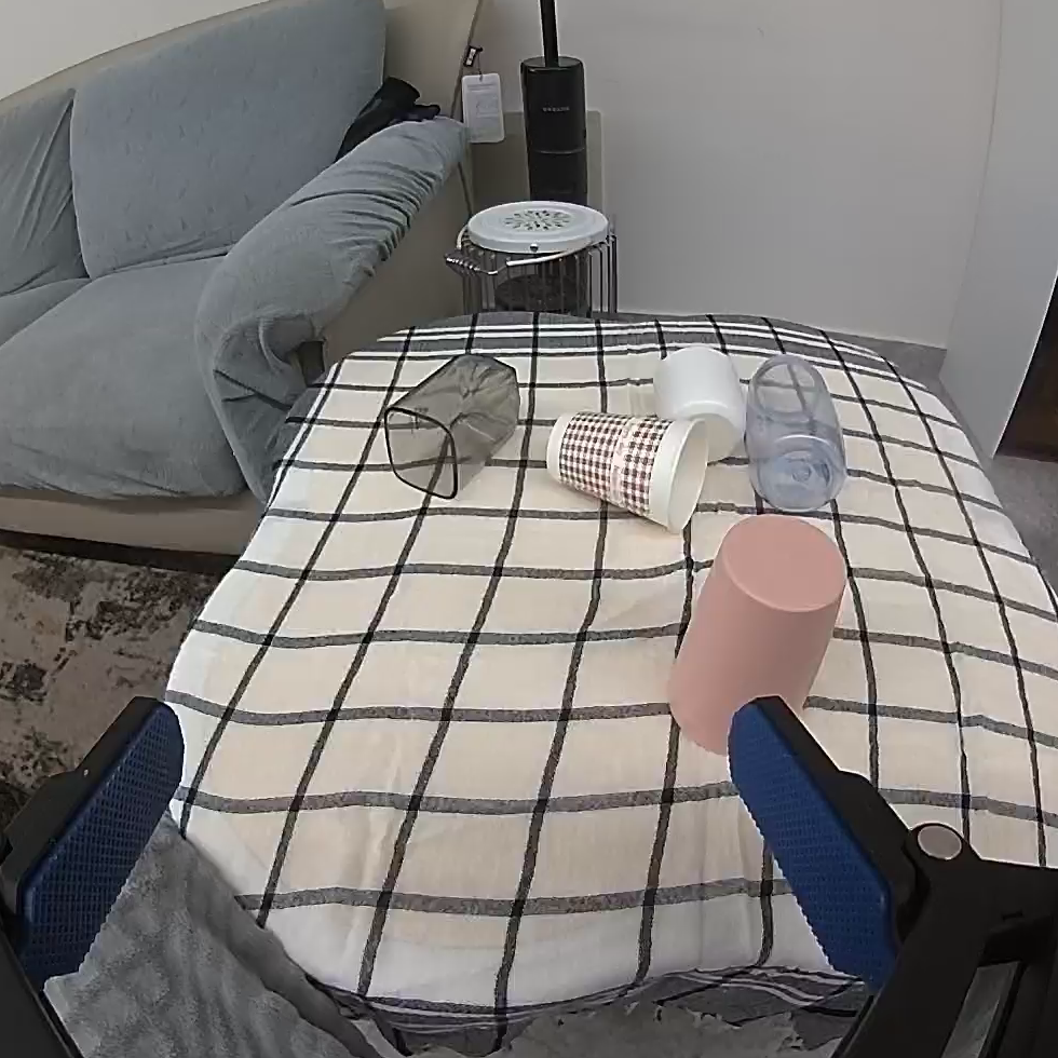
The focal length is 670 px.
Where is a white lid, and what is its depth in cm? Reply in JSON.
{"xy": [538, 225], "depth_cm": 76.8}
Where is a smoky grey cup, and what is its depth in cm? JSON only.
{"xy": [451, 424], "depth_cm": 42.2}
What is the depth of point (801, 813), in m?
0.079
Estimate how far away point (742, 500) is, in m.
0.435
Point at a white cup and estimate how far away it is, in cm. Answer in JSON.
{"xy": [701, 392], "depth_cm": 43.5}
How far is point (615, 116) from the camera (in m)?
1.186
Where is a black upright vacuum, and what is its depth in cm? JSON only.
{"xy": [551, 106], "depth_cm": 97.5}
